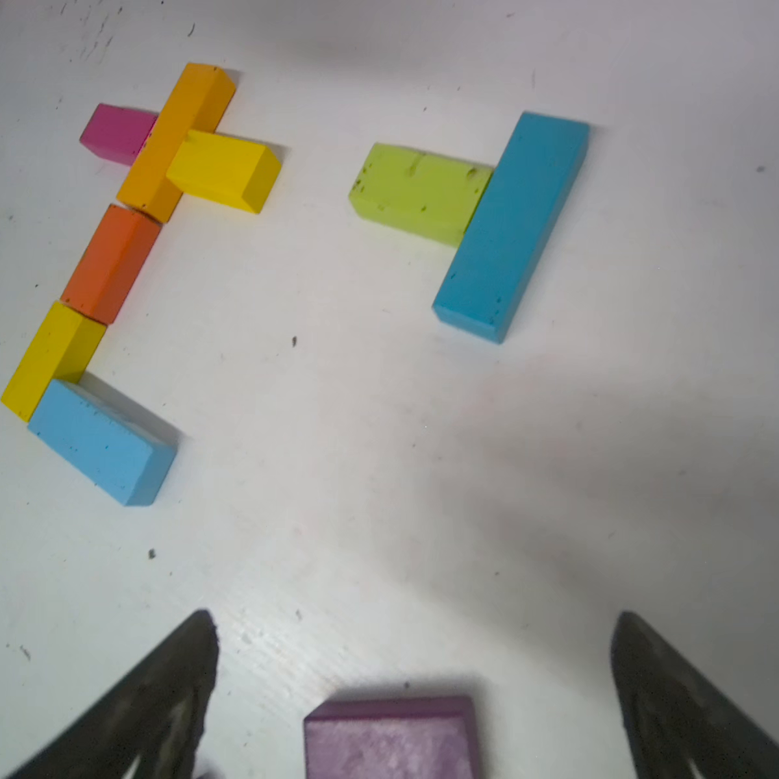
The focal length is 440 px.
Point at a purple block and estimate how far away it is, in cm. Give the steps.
Position in the image: (388, 739)
Endpoints: (304, 736), (477, 736)
Apparent size = 477 − 304 = 173 px
Real size ≈ 6.0 cm
Distance = focal length × real size / apparent size = 440 × 6.0 / 173 = 15.3 cm
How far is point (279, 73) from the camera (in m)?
0.261
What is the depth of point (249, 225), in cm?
23.8
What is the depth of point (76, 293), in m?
0.245
